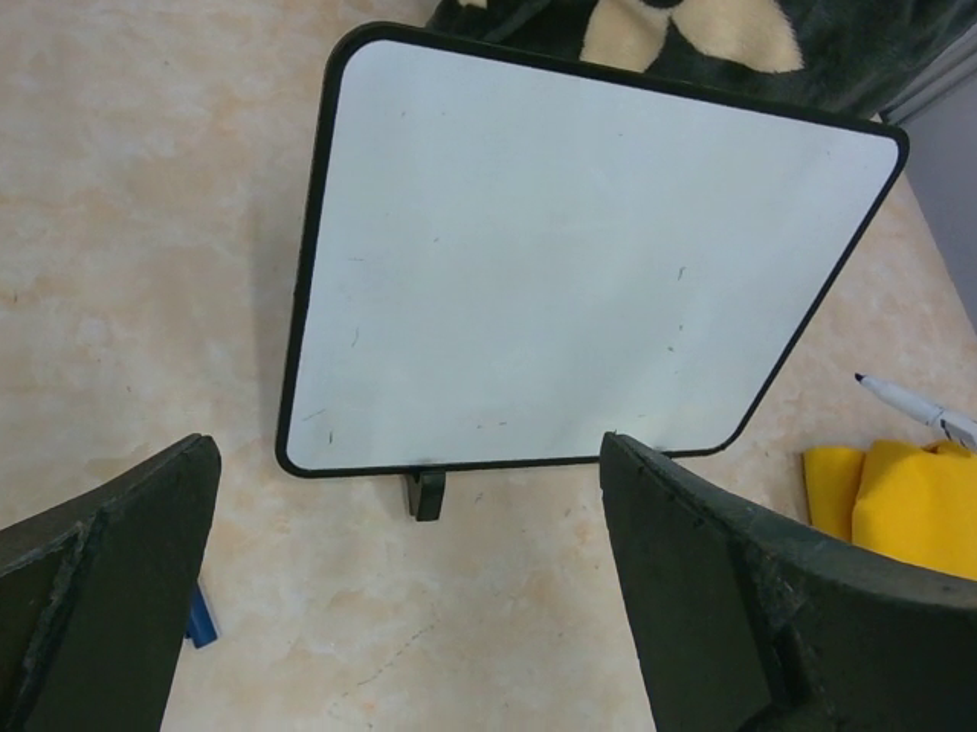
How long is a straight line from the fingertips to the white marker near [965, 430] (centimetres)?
21.7 centimeters
